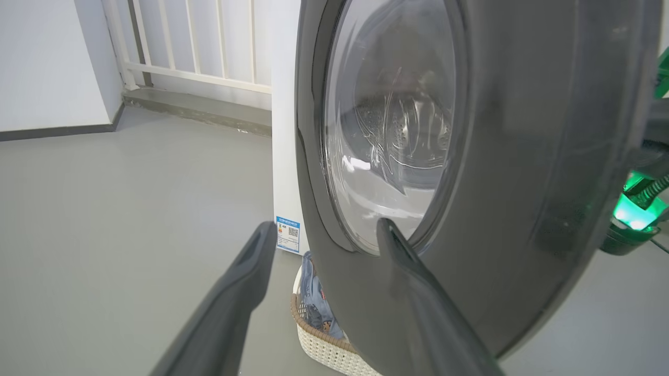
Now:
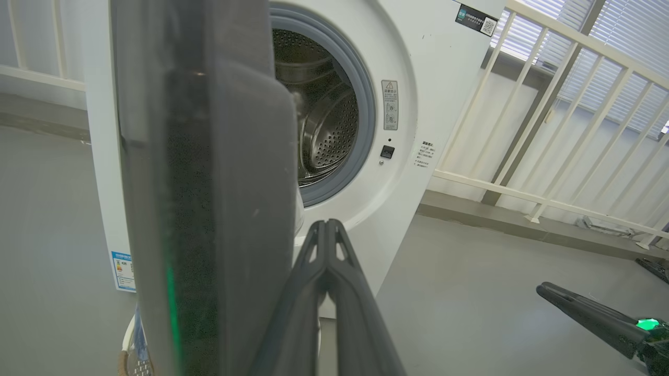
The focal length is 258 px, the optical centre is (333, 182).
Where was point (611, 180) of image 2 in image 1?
out of view
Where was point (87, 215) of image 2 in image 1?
[248, 187]
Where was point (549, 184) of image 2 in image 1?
out of view
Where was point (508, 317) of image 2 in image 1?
out of view
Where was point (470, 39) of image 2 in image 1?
out of view
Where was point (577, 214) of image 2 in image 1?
out of view
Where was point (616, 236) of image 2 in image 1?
out of view
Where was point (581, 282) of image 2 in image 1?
out of view
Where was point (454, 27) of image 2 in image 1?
out of view
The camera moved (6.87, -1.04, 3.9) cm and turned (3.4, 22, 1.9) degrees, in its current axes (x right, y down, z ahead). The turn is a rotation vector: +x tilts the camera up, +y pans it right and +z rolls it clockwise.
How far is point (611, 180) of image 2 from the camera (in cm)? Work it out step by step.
Match in image 1: out of view, so can't triangulate
Depth by eye ≈ 130.2 cm
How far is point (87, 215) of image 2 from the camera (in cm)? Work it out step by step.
Match in image 1: (248, 187)
Lens distortion: too large to triangulate
Depth by eye ≈ 71.2 cm
